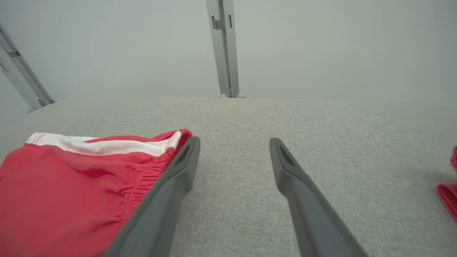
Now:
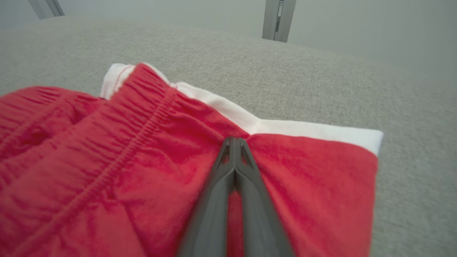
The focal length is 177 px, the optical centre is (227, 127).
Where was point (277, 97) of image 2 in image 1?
[215, 142]
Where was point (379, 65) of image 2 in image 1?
[281, 106]
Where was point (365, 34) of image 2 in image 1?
[291, 74]
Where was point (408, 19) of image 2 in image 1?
[316, 59]
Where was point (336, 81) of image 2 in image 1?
[249, 124]
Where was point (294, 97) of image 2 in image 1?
[223, 140]
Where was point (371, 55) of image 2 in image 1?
[301, 87]
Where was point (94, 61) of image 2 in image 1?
hidden
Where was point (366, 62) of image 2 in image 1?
[273, 105]
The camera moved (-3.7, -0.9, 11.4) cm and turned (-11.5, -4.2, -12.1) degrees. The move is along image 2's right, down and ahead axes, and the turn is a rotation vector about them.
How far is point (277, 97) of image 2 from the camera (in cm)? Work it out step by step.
In image 1: (215, 142)
Lens distortion: small
Corrected for the turn = (215, 142) rotated by (11.5, 4.2, 12.1) degrees = (229, 105)
Disparity in x = 229 − 277 = -48 px
Pixels from centre = 229 − 227 = 2 px
Depth = (focal length × move right − pixels from centre × move ahead) / disparity = (177 × (-3.7) − 2 × 11.4) / (-48) = (-654.9 − 22.8) / (-48) = -677.7 / (-48) = 14.1 cm
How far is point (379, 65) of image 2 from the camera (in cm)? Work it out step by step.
In image 1: (281, 106)
Lens distortion: too large to triangulate
Depth ≈ 19.4 cm
